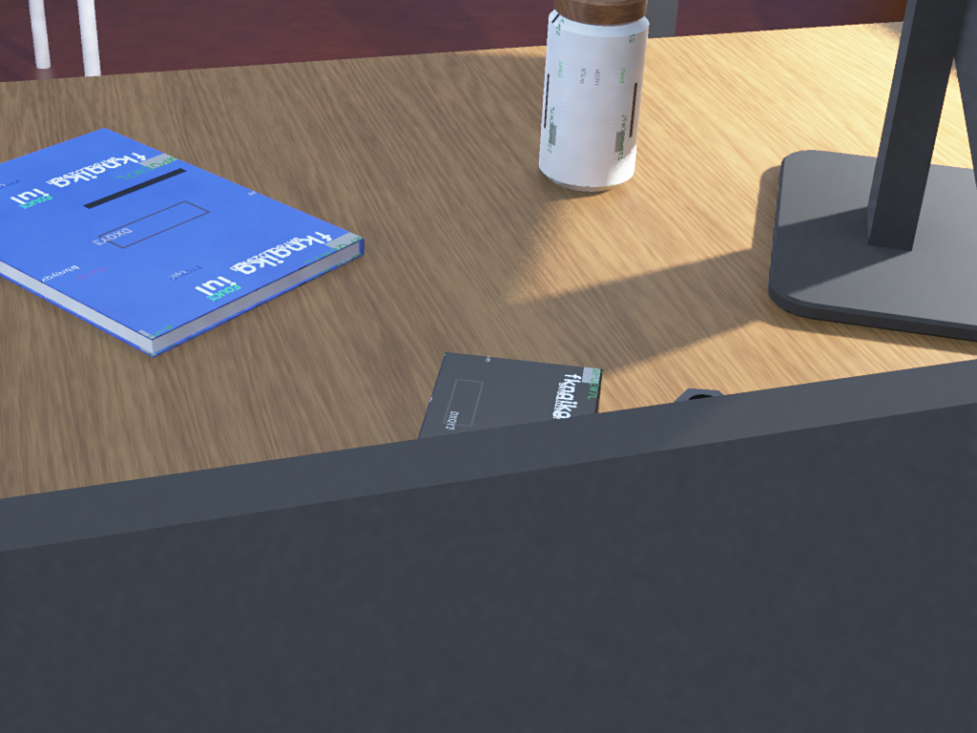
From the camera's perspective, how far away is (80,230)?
0.84 meters

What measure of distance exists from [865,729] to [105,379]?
16.52 inches

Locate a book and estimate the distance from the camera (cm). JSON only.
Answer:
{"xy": [152, 240], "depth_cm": 83.4}

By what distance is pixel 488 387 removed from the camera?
601mm

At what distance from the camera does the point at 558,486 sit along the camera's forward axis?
0.37 metres

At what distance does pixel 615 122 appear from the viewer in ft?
3.00

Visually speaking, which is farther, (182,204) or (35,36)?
(35,36)

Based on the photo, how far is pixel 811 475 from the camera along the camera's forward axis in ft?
1.30

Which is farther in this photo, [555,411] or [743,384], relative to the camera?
[743,384]

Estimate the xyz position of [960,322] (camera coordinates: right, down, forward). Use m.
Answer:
(0.252, -0.024, 0.799)

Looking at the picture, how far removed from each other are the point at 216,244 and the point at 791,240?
33.1cm

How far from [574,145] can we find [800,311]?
19.2 centimetres

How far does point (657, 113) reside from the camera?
1061 mm

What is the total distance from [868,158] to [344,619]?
27.64 inches

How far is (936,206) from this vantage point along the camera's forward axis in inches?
36.34

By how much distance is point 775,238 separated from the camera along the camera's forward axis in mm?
878

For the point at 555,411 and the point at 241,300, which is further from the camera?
the point at 241,300

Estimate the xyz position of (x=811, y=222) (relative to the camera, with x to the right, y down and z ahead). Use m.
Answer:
(0.193, -0.086, 0.895)
